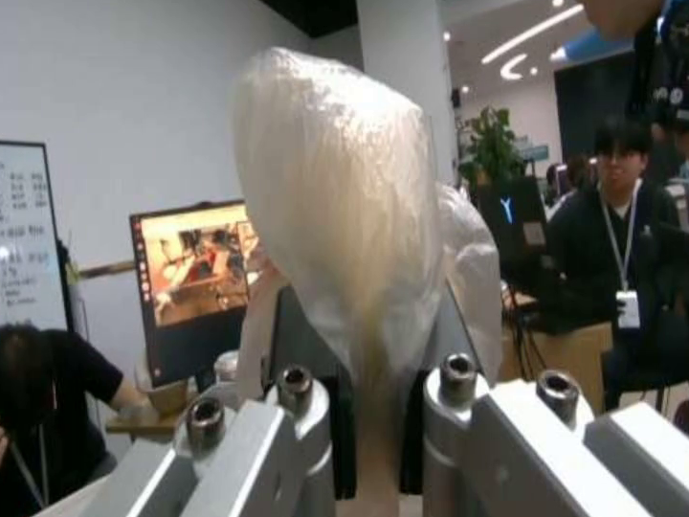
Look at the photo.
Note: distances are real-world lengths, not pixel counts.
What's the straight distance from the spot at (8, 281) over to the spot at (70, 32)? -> ~4.1 feet
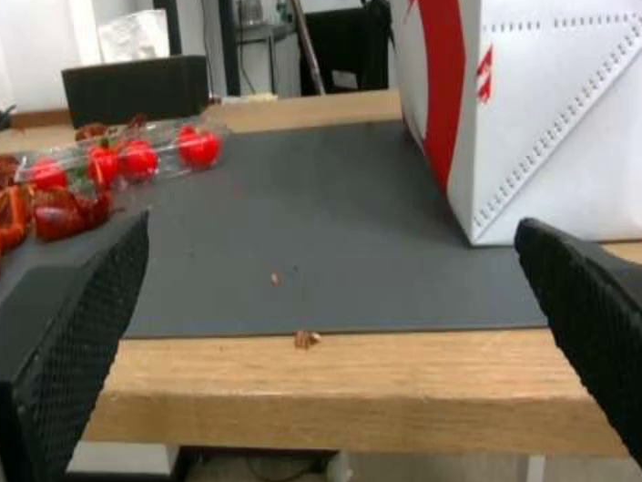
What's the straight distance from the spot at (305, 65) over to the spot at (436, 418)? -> ~8.6 feet
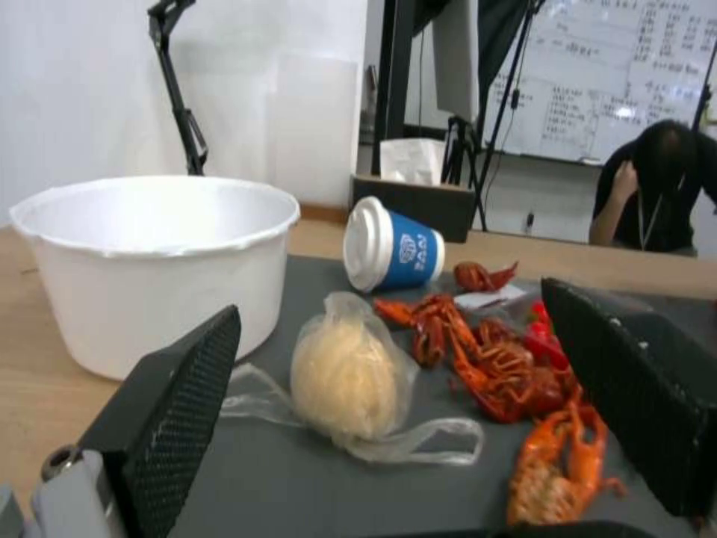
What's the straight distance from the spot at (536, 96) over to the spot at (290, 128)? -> ~7.2 feet
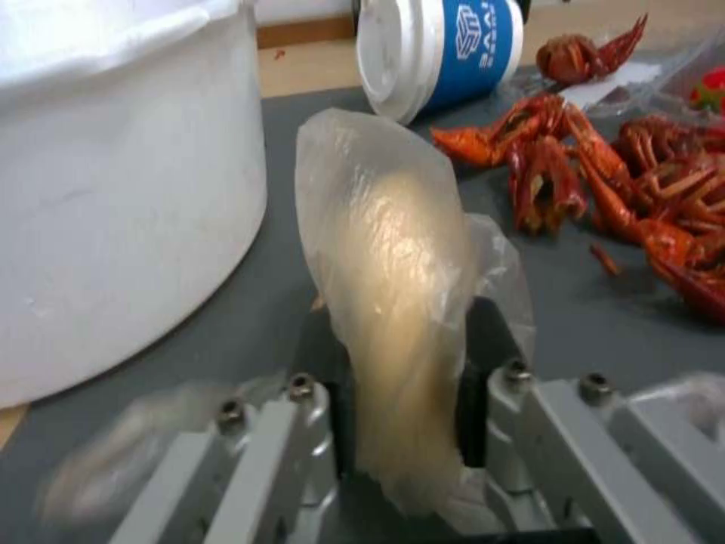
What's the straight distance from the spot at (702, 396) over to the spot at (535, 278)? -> ~0.2 feet
